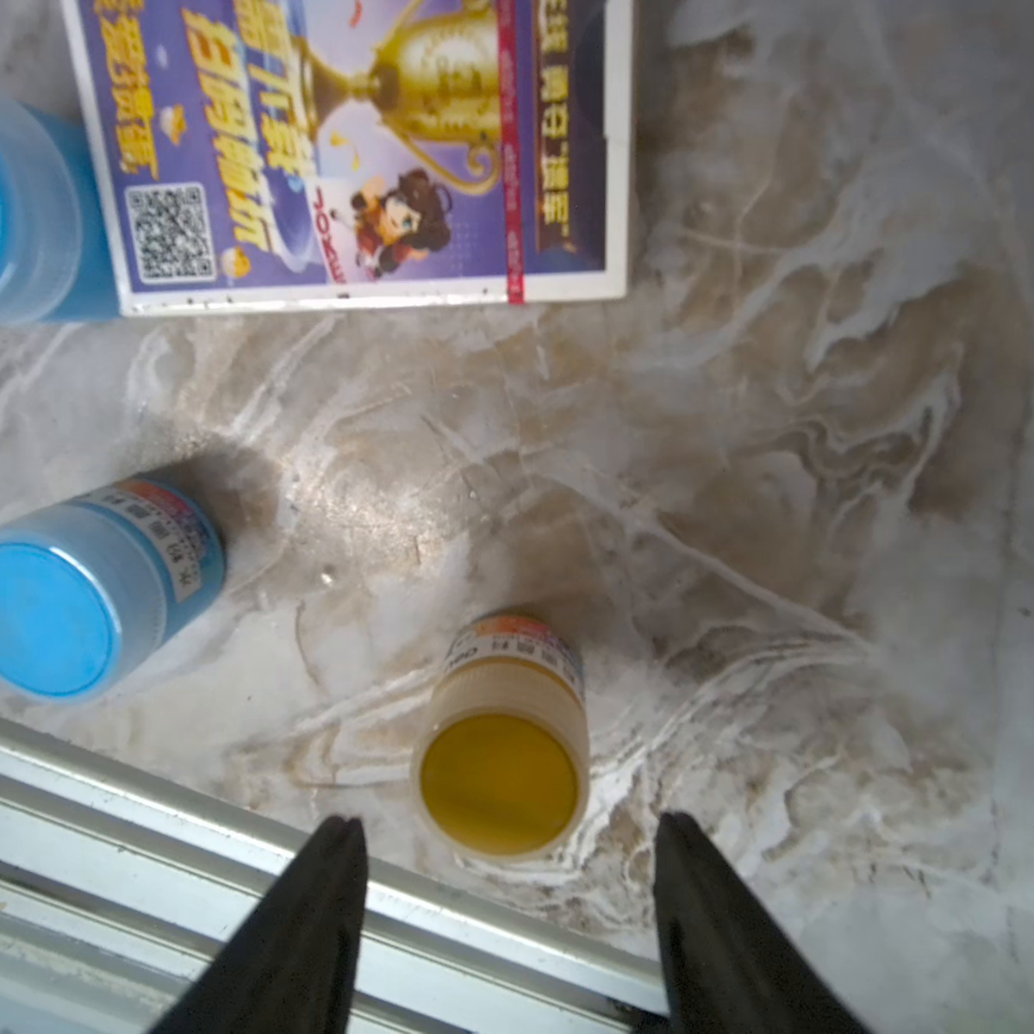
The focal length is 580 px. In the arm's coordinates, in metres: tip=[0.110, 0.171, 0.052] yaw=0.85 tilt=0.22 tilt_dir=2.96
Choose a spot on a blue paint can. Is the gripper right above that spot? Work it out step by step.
Blue paint can: pixel (83, 583)
Where the gripper would land: (522, 787)
Offset right in the picture ≈ -0.079 m
Offset up in the picture ≈ 0.035 m
Picture right, in the arm's axes = (cos(yaw), sin(yaw)) = (cos(0.85), sin(0.85)) = (0.660, 0.751)
Picture up, in the arm's axes = (-sin(yaw), cos(yaw)) = (-0.751, 0.660)
Move = offset right × picture right + offset up × picture up = -0.079 × (0.660, 0.751) + 0.035 × (-0.751, 0.660) = (-0.078, -0.036) m
Target = tip + move = (0.110, 0.171) + (-0.078, -0.036) = (0.032, 0.135) m
Distance to move = √((-0.078)² + (-0.036)²) = 0.086 m
Lined up (within 0.02 m)? 0.086 ≥ 0.02, so no
